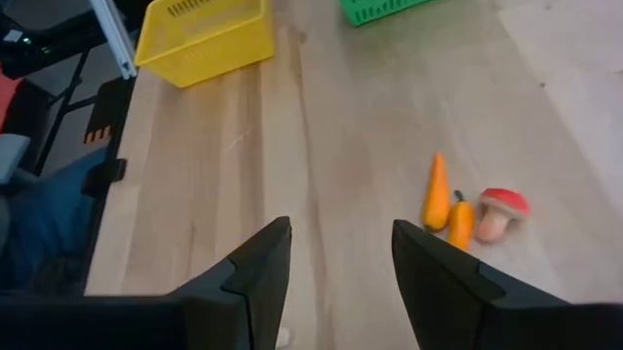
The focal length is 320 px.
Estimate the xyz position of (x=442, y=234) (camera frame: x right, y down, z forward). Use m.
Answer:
(0.089, 0.040, 0.214)

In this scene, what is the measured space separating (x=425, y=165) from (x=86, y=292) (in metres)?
0.32

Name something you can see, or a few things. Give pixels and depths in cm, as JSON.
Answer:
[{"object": "red-capped mushroom", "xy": [499, 212], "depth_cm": 19.4}]

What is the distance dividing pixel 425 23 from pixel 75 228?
0.73m

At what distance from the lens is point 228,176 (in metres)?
0.30

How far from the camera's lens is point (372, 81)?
0.30 metres

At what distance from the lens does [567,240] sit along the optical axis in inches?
7.51

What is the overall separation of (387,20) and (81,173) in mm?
672

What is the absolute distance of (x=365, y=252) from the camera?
22.7 centimetres

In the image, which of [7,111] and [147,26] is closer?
[147,26]

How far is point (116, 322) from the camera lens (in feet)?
0.12

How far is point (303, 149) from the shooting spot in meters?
0.29

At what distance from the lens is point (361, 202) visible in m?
0.25

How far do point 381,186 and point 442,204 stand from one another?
0.158 ft

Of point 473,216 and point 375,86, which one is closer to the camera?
point 473,216

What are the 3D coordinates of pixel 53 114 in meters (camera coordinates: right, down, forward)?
(-1.747, -0.410, 2.163)

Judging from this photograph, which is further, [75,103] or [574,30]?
[75,103]

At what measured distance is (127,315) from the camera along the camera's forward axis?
1.37 inches
